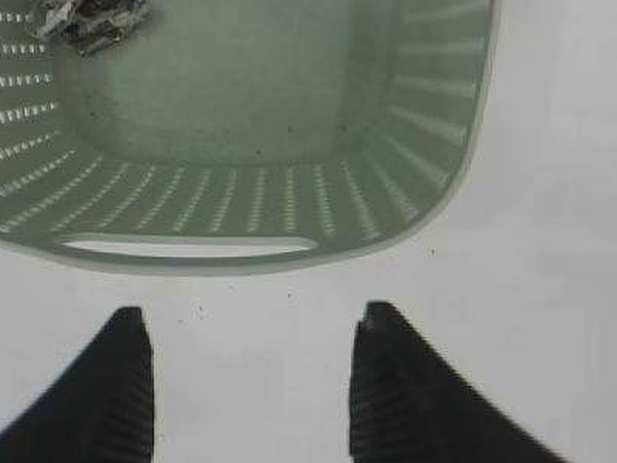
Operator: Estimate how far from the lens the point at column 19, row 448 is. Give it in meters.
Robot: About 0.079 meters
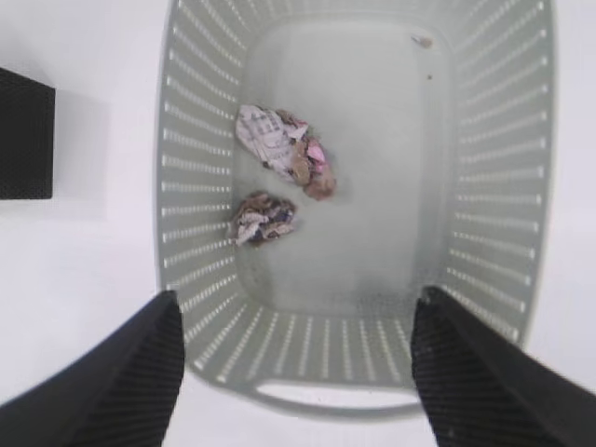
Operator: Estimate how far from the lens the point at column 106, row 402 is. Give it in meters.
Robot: About 0.075 meters
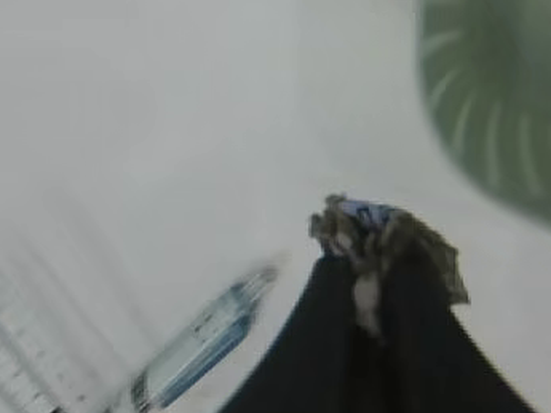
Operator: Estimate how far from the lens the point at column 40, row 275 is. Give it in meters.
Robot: About 0.292 meters
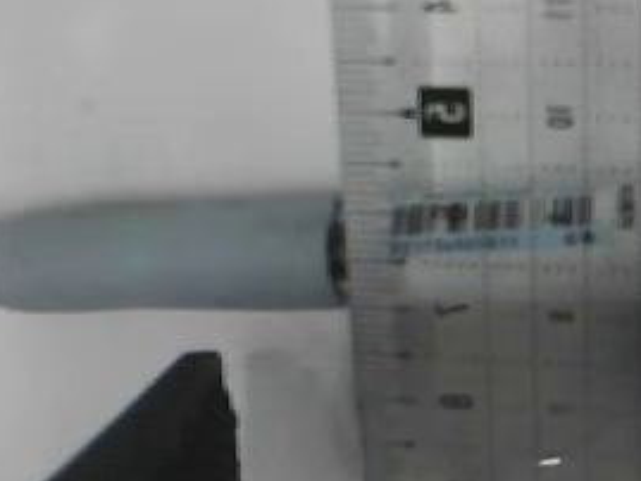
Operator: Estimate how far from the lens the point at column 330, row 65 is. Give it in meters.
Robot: About 0.125 meters
